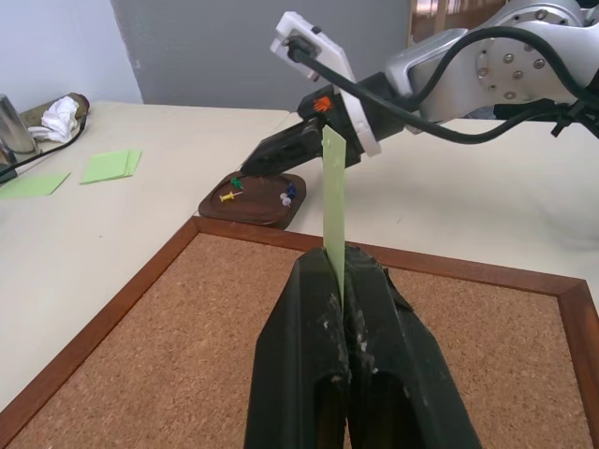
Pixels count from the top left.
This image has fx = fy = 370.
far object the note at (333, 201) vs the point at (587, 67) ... point at (587, 67)
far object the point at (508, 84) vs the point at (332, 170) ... point at (508, 84)
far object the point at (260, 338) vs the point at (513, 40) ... point at (513, 40)
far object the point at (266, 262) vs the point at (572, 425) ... point at (266, 262)
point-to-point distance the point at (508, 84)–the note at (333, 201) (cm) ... 20.3
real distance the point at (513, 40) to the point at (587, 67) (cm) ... 4.2
